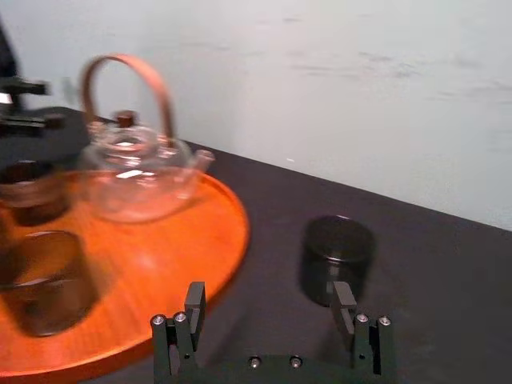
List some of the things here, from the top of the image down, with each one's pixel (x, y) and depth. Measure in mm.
1. glass teapot: [130, 173], 358 mm
2. dark glass cup: [35, 193], 361 mm
3. dark glass cup: [336, 248], 321 mm
4. orange round tray: [141, 271], 316 mm
5. dark glass cup: [46, 283], 230 mm

